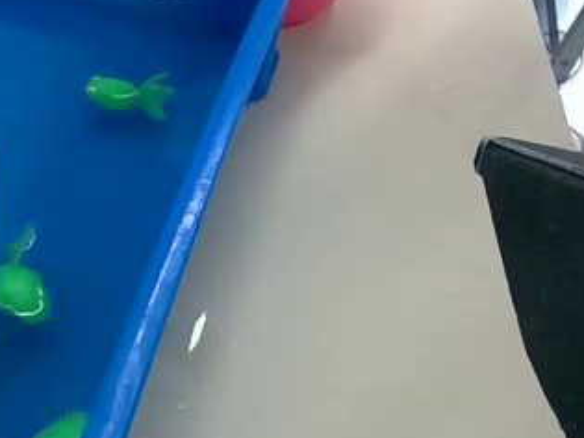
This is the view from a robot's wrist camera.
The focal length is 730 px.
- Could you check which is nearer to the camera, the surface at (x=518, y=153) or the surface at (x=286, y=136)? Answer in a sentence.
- For the surface at (x=518, y=153) versus the surface at (x=286, y=136), closer to the camera is the surface at (x=518, y=153).
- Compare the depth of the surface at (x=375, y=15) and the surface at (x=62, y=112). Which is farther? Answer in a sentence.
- Out of the surface at (x=375, y=15) and the surface at (x=62, y=112), the one further from the camera is the surface at (x=375, y=15).
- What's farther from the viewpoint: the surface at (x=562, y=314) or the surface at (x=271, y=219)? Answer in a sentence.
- Of the surface at (x=562, y=314) and the surface at (x=271, y=219), the camera is farther from the surface at (x=271, y=219).
